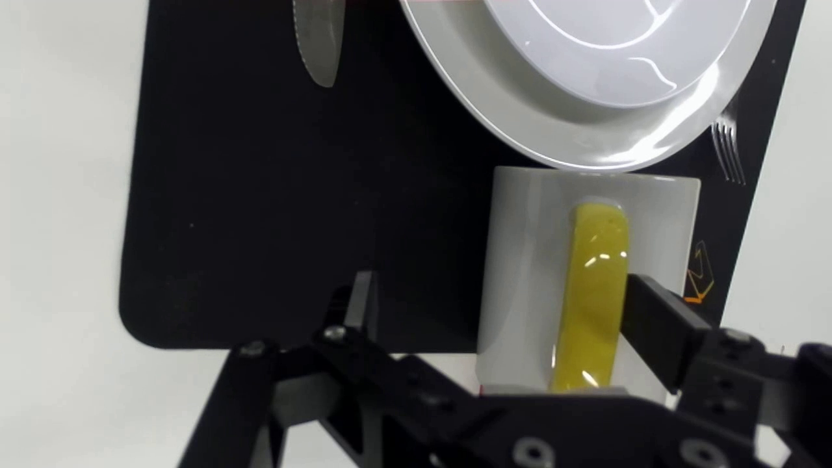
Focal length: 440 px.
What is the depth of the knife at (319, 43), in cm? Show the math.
Actual span ≈ 1.8 cm
Endpoints: (297, 43), (341, 43)
Span in the image = 341 - 297 = 44 px
Depth = focal length * actual span / span in the image = 440 * 1.8 / 44 = 18.0 cm
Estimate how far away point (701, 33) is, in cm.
22.8
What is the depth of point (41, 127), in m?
0.153
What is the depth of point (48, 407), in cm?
16.8
